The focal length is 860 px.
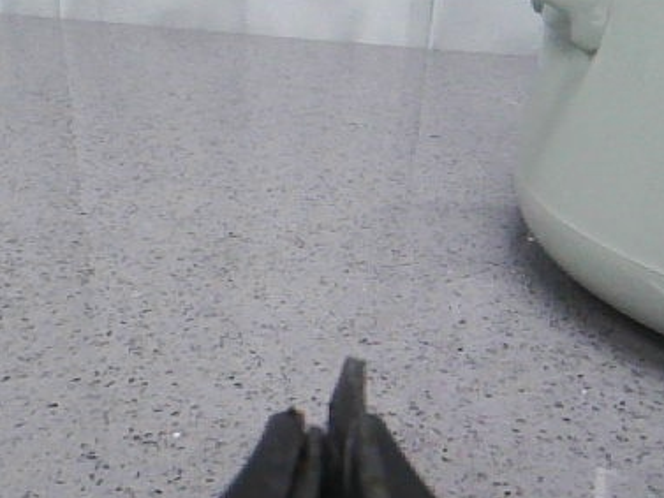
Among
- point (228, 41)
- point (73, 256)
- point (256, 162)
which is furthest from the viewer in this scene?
point (228, 41)

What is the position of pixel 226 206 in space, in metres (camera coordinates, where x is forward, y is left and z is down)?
(0.400, 0.049, -0.019)

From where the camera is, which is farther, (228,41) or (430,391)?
(228,41)

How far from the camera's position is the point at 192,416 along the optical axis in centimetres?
25.1

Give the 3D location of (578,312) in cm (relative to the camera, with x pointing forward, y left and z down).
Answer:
(32.5, -9.3, 2.4)

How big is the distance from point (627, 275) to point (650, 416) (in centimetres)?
4.7

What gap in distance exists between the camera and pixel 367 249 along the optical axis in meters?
0.367

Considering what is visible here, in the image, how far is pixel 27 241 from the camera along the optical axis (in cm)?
35.2

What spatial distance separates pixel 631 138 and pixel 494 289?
0.086 meters

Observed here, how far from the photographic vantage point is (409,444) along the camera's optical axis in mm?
245

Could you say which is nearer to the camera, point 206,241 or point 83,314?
point 83,314

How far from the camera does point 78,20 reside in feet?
2.498

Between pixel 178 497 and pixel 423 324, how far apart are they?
121 millimetres

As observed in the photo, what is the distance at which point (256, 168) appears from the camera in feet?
1.484

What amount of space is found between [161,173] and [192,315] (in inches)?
5.84

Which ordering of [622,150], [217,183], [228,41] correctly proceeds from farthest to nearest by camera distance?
1. [228,41]
2. [217,183]
3. [622,150]

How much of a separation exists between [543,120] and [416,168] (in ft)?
0.475

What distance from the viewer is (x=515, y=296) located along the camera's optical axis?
0.334 metres

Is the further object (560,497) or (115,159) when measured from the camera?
(115,159)

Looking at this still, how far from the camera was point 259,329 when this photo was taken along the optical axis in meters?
0.299

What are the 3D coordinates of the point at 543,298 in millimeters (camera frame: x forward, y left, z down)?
(334, -82, 19)

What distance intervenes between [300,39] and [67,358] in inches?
21.20

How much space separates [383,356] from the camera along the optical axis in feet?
0.945
